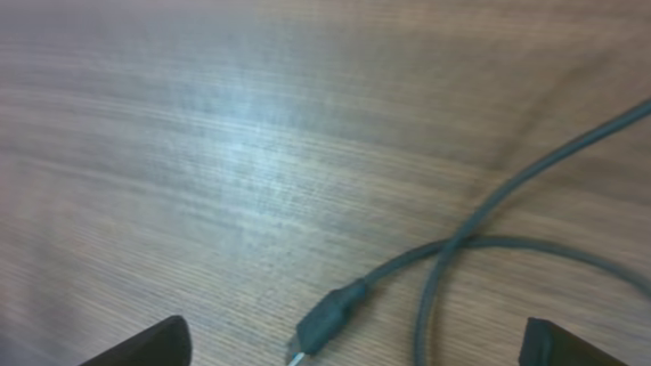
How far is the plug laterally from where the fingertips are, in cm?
1.5 centimeters to the left
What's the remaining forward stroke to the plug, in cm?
~4.7 centimeters
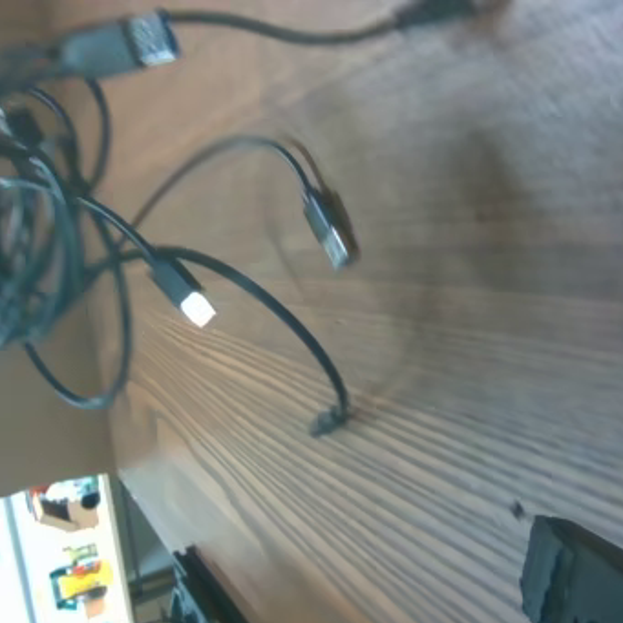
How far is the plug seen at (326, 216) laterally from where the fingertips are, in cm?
2.9 centimeters to the right
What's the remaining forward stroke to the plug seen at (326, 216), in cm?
~17.2 centimeters
